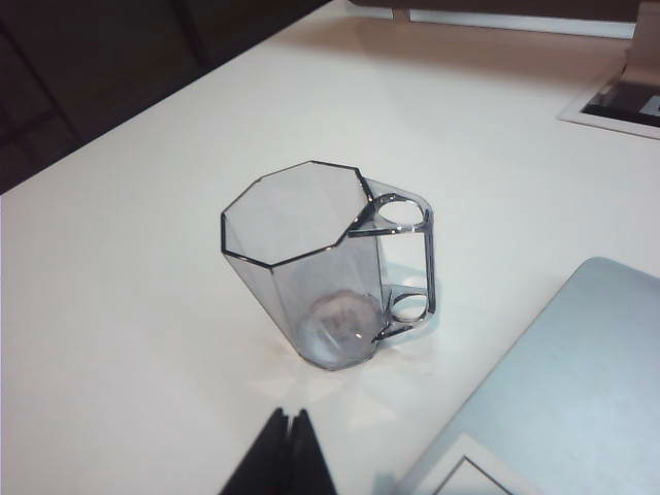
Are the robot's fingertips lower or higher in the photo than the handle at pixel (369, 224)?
lower
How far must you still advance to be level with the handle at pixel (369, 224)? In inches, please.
5.1 in
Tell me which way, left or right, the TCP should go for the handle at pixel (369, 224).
right
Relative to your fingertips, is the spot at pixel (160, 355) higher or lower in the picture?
higher
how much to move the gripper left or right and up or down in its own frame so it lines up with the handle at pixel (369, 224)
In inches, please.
0.9 in right, then 0.9 in down
